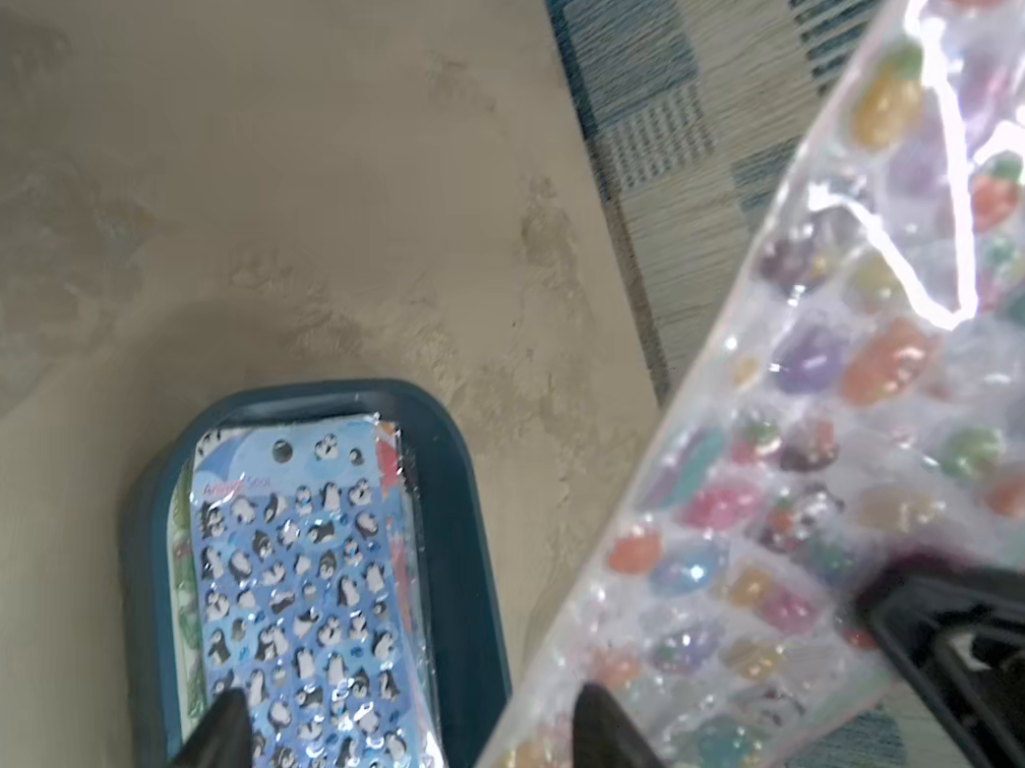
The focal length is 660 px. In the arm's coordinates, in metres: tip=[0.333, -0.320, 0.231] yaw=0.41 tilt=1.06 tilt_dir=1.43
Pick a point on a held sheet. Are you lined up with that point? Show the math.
Held sheet: at (934, 381)
Where the gripper would land if lowered vertically: (22, 657)
Offset right in the image ~ 0.059 m
Offset up in the image ~ 0.045 m
Image right, in the arm's axes = (cos(yaw), sin(yaw)) = (cos(0.41), sin(0.41)) = (0.917, 0.399)
Image up, in the arm's axes = (-sin(yaw), cos(yaw)) = (-0.399, 0.917)
Move = offset right * image right + offset up * image up = 0.059 * (0.917, 0.399) + 0.045 * (-0.399, 0.917) = (0.036, 0.065) m
Target = tip + move = (0.333, -0.320) + (0.036, 0.065) = (0.369, -0.255) m
Distance to move = sqrt(0.036**2 + 0.065**2) = 0.074 m
Lined up (within 0.02 m)? 0.074 >= 0.02, so no
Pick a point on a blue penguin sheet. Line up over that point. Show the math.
Blue penguin sheet: at (312, 584)
Where the gripper would land if lowered vertically: (22, 657)
Offset right in the image ~ 0.097 m
Offset up in the image ~ 0.024 m
Image right, in the arm's axes = (cos(yaw), sin(yaw)) = (cos(0.41), sin(0.41)) = (0.917, 0.399)
Image up, in the arm's axes = (-sin(yaw), cos(yaw)) = (-0.399, 0.917)
Move = offset right * image right + offset up * image up = 0.097 * (0.917, 0.399) + 0.024 * (-0.399, 0.917) = (0.079, 0.061) m
Target = tip + move = (0.333, -0.320) + (0.079, 0.061) = (0.412, -0.259) m
Distance to move = sqrt(0.079**2 + 0.061**2) = 0.100 m
Lined up before moving (within 0.02 m)? 0.100 >= 0.02, so no
